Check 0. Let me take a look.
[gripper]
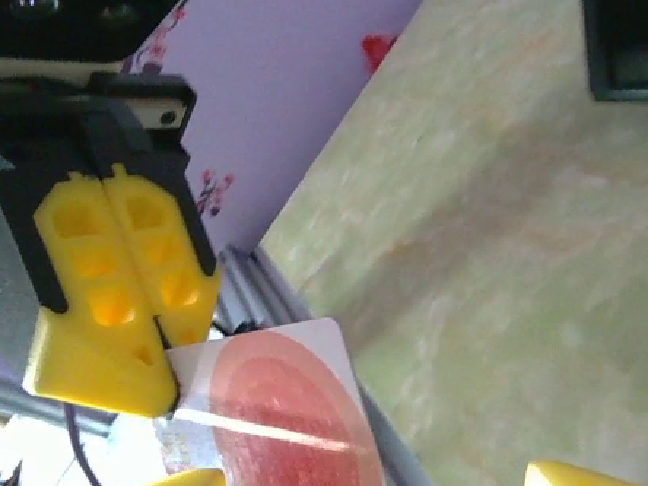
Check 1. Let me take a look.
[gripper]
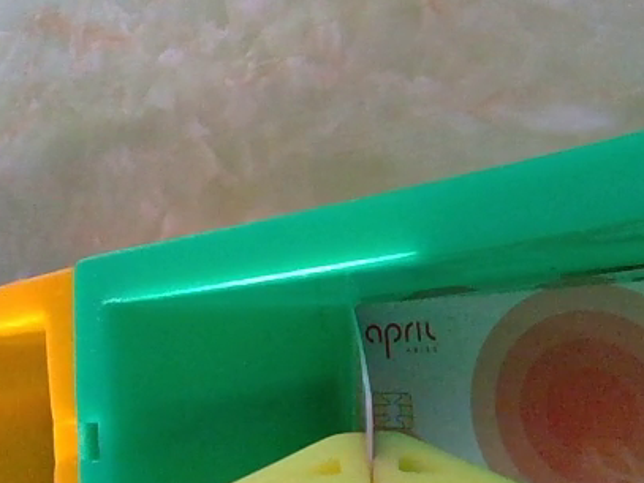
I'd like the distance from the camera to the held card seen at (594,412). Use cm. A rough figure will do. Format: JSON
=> {"answer_cm": 13}
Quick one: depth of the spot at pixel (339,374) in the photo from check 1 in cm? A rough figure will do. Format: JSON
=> {"answer_cm": 17}
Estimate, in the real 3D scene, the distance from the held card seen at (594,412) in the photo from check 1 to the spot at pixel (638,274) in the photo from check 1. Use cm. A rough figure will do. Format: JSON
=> {"answer_cm": 3}
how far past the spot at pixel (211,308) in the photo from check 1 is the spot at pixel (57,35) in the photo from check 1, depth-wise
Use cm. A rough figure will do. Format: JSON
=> {"answer_cm": 14}
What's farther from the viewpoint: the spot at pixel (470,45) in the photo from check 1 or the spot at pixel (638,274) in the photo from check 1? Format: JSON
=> {"answer": "spot at pixel (470,45) in the photo from check 1"}
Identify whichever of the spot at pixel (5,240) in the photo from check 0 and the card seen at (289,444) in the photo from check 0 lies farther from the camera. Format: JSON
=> {"answer": "spot at pixel (5,240) in the photo from check 0"}
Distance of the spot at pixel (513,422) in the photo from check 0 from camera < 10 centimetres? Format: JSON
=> {"answer": false}
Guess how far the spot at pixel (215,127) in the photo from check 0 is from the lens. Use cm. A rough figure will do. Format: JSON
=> {"answer_cm": 72}
